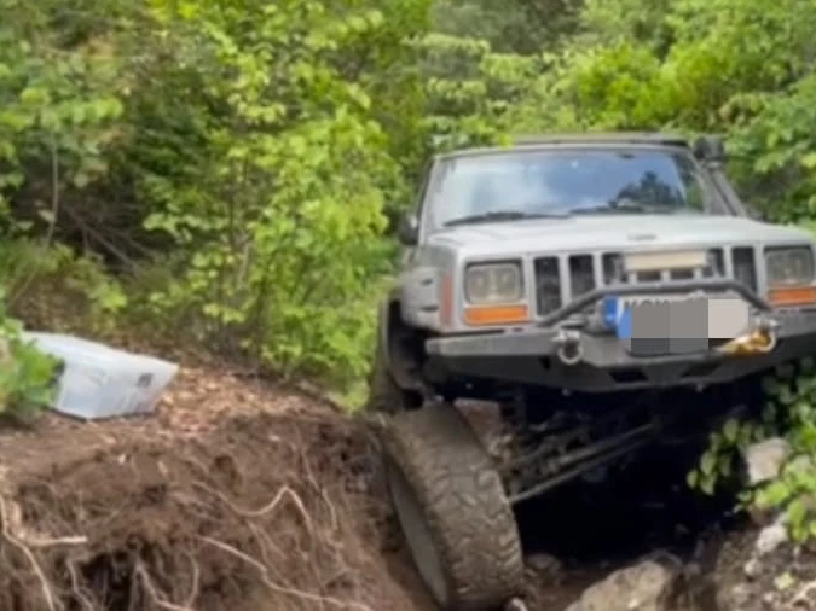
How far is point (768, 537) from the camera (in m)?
5.906
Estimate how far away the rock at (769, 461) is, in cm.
620.3
